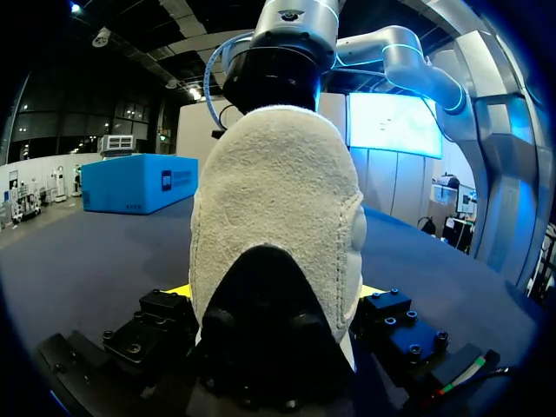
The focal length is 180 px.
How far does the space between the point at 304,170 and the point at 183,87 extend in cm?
675.1

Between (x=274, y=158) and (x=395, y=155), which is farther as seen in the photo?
(x=395, y=155)

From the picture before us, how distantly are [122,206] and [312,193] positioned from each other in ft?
1.576

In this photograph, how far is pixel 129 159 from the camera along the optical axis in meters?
0.309

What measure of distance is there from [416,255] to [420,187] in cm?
257.6

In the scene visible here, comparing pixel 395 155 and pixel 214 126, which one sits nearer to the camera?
pixel 395 155

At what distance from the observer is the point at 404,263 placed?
195 millimetres

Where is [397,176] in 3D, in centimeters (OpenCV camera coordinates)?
(162.7, -48.4, 205.4)

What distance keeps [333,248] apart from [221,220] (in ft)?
0.129

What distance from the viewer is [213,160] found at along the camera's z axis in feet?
0.215

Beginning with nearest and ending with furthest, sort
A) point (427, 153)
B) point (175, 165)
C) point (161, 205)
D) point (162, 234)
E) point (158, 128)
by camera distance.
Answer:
point (162, 234), point (161, 205), point (175, 165), point (427, 153), point (158, 128)

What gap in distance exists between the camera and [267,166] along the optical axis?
6.1cm

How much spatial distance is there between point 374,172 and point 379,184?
0.565 ft

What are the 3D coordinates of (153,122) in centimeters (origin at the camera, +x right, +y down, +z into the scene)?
(-416.3, -306.7, 462.4)

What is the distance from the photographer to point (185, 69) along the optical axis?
146.69 inches

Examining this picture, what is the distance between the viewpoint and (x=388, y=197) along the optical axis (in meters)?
2.142

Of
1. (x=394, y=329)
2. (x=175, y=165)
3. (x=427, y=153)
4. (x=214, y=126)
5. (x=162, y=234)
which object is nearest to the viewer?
(x=394, y=329)

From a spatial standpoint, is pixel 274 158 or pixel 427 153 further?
pixel 427 153

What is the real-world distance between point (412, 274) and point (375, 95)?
6.813 ft

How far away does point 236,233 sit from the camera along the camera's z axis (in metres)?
0.059

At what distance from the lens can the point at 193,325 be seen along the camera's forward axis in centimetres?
7.0

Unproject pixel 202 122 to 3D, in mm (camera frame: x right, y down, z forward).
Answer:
(-1055, -1300, 2254)

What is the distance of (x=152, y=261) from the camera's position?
17.3 centimetres
